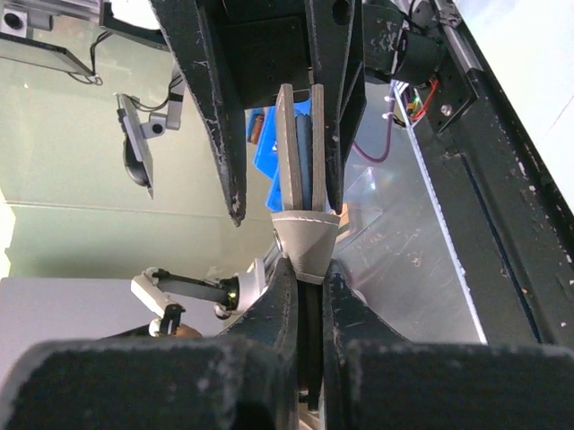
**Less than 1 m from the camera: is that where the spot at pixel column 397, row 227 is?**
yes

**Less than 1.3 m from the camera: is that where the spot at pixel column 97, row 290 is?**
no

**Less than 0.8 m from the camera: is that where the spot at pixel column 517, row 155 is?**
yes

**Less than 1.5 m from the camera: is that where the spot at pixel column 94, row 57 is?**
yes

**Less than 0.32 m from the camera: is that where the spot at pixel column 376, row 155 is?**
no

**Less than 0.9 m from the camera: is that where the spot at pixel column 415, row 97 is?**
yes

